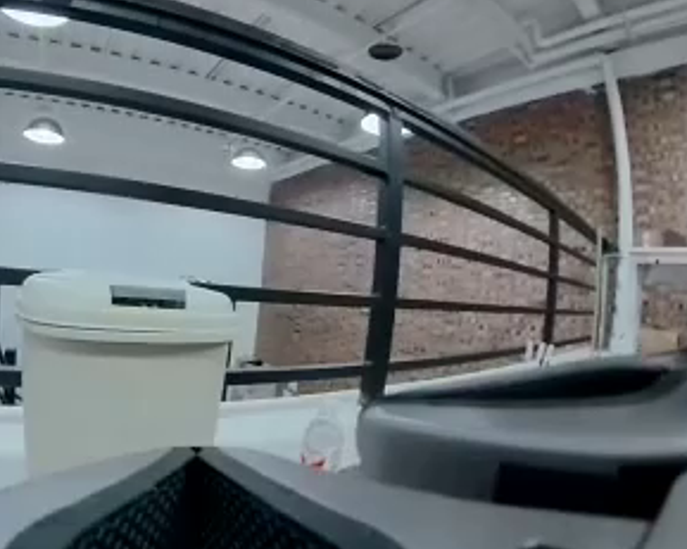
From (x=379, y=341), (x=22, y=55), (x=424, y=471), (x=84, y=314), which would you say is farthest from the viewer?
(x=22, y=55)

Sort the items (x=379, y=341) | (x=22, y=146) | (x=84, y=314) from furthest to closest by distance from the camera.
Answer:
(x=22, y=146), (x=379, y=341), (x=84, y=314)

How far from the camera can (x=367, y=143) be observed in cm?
429.7

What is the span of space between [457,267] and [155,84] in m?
3.996

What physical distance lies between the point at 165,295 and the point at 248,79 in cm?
437.4

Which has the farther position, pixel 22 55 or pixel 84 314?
pixel 22 55

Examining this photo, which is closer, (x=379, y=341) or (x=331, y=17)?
(x=379, y=341)

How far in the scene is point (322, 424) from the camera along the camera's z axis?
24.28 inches

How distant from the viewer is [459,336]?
3956 millimetres

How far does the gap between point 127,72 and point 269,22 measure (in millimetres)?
1906

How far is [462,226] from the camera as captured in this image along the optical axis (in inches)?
159.96

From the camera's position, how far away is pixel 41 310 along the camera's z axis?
0.208m

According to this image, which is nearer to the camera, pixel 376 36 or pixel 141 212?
pixel 376 36

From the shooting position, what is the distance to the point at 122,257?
3.666 metres

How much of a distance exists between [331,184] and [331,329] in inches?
73.53

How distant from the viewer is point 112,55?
315.1cm

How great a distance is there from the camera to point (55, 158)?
126.64 inches

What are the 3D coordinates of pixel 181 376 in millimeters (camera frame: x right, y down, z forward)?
(-135, 92, 286)

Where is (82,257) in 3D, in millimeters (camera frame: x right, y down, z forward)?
(-2900, -191, 3318)

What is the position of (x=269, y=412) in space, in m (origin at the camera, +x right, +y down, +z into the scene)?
(-0.168, 0.349, 0.873)

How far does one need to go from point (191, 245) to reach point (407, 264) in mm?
2657

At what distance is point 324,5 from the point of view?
2.780m

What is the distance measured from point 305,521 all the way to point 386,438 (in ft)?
0.148
